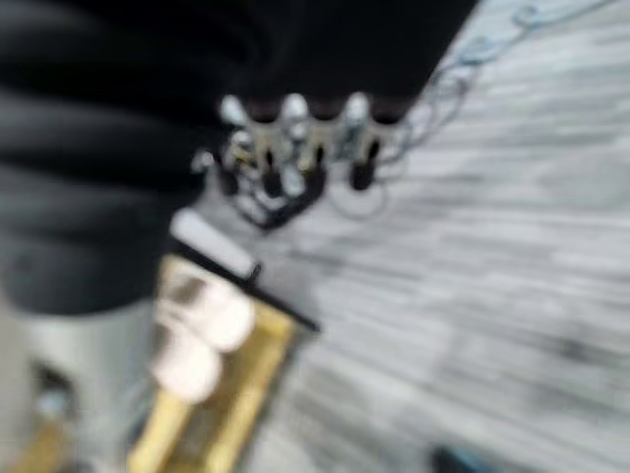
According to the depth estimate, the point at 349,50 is 0.076 metres from the camera.
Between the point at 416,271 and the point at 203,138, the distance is 0.777 metres.
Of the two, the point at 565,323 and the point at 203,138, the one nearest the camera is the point at 203,138.
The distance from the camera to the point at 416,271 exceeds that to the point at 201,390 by 0.270 metres.
